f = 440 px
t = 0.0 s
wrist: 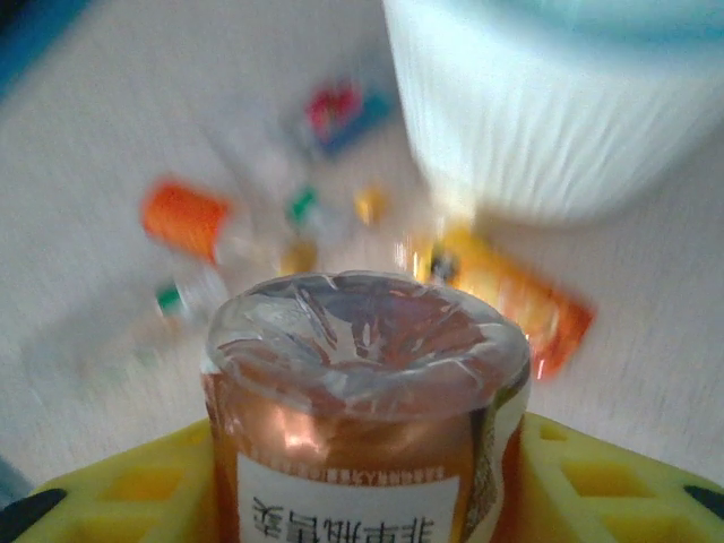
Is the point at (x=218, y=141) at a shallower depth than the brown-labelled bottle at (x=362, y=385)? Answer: no
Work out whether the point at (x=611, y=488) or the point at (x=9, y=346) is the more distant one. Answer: the point at (x=9, y=346)
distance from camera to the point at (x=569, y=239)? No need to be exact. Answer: 38 centimetres
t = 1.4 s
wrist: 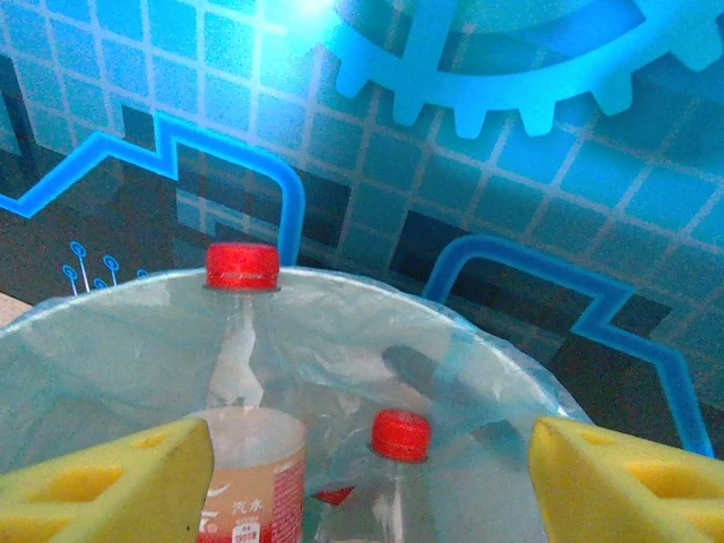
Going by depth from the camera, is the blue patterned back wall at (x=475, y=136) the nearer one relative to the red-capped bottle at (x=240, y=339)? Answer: no
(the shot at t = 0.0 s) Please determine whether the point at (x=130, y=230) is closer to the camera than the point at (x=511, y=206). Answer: no
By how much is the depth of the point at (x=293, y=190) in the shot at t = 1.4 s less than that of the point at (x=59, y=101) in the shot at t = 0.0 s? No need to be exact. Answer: 21 centimetres
